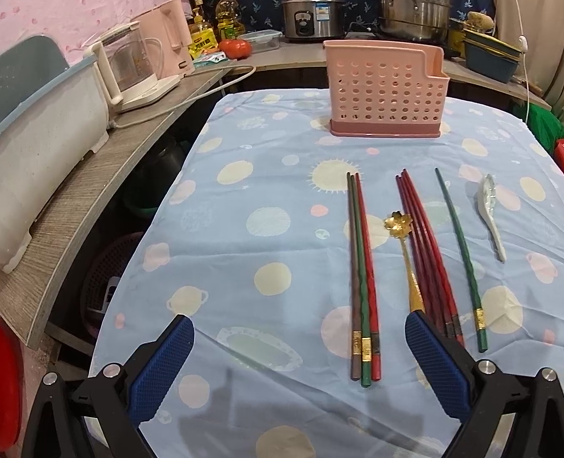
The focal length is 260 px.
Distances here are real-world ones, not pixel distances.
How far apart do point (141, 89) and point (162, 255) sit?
46.7 cm

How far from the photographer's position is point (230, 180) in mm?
346

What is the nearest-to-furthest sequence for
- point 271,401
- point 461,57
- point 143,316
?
point 271,401 → point 143,316 → point 461,57

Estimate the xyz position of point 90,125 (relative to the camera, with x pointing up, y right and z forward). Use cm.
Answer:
(18.8, -34.7, 34.5)

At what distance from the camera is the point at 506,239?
0.213 m

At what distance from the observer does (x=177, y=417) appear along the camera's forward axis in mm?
163

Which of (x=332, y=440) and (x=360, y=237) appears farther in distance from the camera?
(x=360, y=237)

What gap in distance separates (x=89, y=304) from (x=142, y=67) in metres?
0.580

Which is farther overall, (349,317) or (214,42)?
(214,42)

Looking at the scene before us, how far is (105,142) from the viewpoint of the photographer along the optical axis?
16.13 inches

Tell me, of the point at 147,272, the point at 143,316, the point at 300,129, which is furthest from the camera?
the point at 300,129

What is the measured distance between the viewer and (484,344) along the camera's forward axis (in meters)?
0.153

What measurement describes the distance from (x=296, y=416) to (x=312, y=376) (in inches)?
1.38

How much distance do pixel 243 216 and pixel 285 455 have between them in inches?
9.68

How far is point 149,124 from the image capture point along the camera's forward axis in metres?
0.404

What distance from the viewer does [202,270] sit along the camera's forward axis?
0.257 meters

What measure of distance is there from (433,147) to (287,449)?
415mm

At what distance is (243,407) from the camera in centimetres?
16.6

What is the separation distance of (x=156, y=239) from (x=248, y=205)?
126 mm

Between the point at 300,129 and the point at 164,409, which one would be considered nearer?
the point at 164,409

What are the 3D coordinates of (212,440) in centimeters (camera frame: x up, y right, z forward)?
(-16.6, -5.9, 14.9)

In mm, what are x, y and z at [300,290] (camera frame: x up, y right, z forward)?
(-55, 16, 226)

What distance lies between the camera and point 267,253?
25.8 cm
